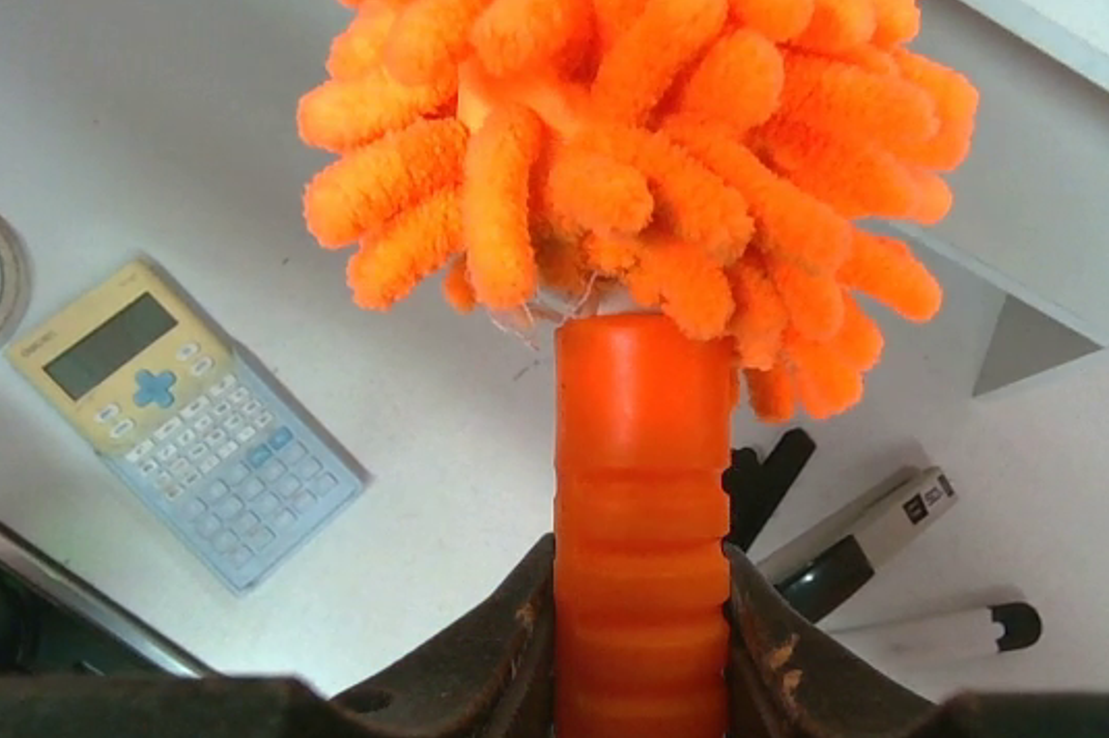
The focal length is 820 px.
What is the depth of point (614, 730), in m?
0.104
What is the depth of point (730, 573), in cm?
12.2
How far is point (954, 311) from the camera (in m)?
0.530
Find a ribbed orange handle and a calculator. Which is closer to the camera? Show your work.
Ribbed orange handle: pixel (645, 399), depth ≈ 10.4 cm
Calculator: pixel (197, 430), depth ≈ 40.0 cm
Comparison: 10.4 < 40.0
Closer to the camera: ribbed orange handle
